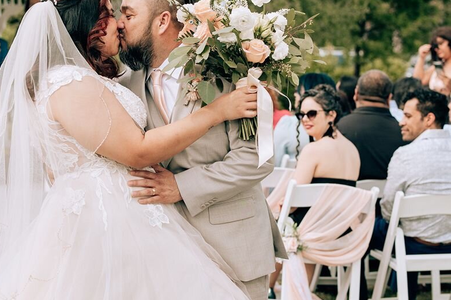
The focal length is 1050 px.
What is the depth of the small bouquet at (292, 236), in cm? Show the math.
Edge pixels: (288, 216), (296, 254)
Physical span ~ 25.7 cm
Span in the image = sqrt((296 - 288)**2 + (254 - 216)**2) = 39 px
Depth = focal length * physical span / span in the image = 1050 * 25.7 / 39 = 691.9 cm
